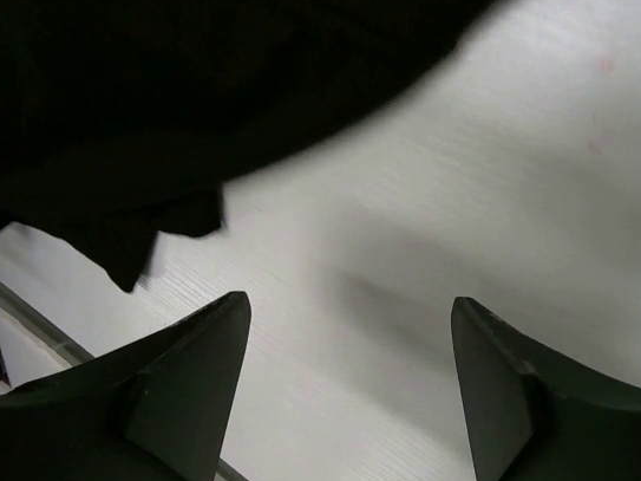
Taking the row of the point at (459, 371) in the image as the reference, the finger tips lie above it.
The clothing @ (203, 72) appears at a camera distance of 17.4 cm.
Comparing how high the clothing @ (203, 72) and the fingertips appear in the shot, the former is higher.
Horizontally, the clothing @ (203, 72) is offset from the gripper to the left.
